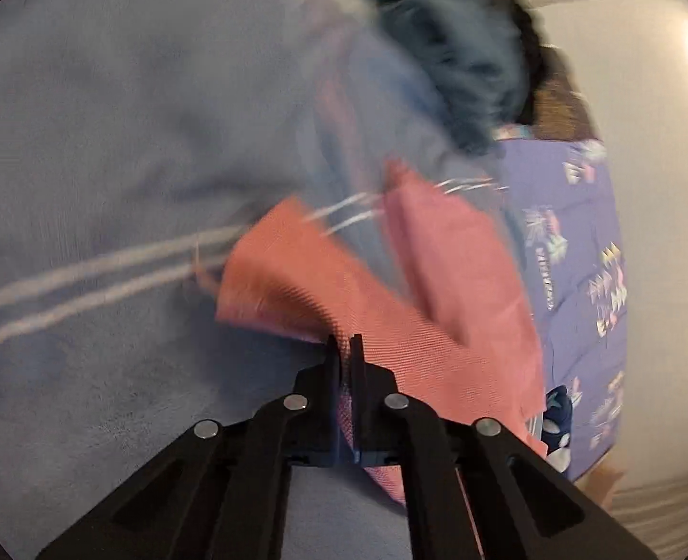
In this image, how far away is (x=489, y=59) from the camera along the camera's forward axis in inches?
13.75

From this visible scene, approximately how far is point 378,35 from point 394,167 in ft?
0.75

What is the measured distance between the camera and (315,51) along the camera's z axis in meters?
0.18

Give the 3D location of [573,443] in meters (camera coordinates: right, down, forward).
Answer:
(0.943, 0.690, 0.794)

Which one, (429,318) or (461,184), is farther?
(461,184)

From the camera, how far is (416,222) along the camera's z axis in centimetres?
24.1

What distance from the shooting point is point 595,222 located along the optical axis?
76.6cm

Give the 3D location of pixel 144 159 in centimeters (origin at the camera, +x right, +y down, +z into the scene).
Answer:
(-8.7, -5.1, 9.8)

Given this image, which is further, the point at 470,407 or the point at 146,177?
the point at 470,407

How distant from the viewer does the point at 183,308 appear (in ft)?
0.37

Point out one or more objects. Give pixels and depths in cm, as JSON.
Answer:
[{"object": "purple sheet", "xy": [572, 226], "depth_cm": 74.8}, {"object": "pink sweater", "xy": [352, 289], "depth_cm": 14.8}, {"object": "blue blanket", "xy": [113, 150], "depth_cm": 8.6}]

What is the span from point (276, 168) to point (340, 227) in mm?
54

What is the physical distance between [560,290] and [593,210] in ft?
1.26

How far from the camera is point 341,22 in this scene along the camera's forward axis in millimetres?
230

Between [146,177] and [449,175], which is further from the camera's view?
[449,175]

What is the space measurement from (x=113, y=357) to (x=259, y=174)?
11.2cm

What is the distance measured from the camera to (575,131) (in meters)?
0.72

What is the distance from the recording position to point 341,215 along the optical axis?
0.18 m
